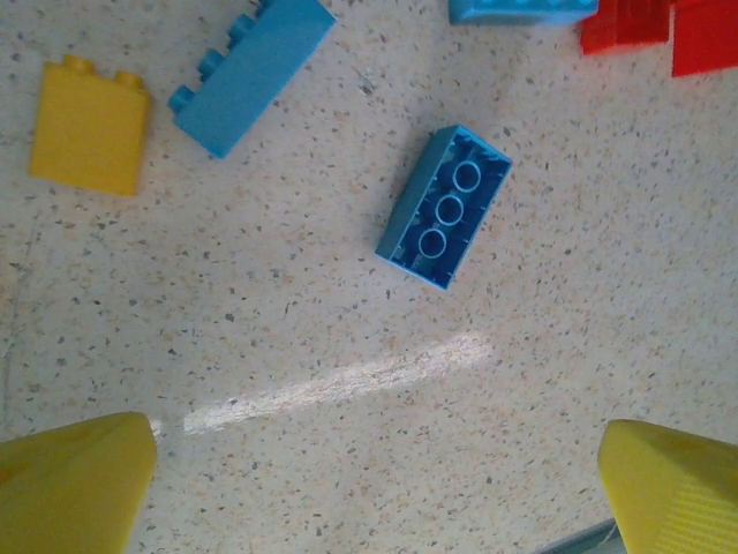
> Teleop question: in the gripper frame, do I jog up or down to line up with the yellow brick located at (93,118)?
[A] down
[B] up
[B] up
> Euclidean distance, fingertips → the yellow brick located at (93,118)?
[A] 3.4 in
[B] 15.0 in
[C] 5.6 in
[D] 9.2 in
[C] 5.6 in
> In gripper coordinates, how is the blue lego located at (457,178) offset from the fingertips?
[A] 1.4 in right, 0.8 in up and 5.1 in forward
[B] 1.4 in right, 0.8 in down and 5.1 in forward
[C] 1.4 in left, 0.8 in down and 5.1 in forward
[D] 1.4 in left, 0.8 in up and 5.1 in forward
[A] 1.4 in right, 0.8 in up and 5.1 in forward
